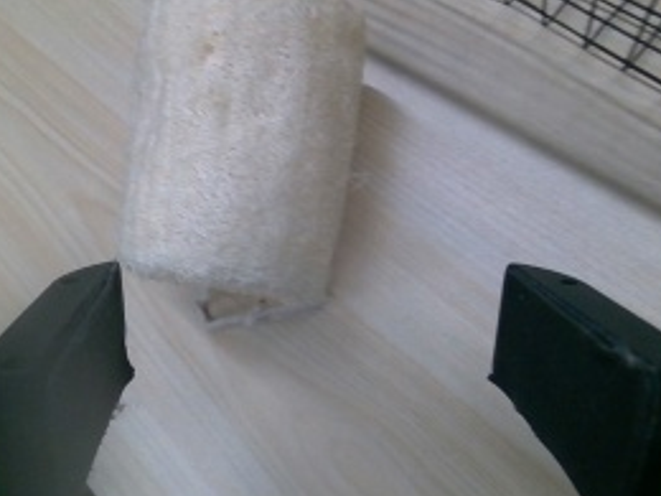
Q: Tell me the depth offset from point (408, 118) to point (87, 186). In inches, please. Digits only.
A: 1.2
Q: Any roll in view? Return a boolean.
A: True
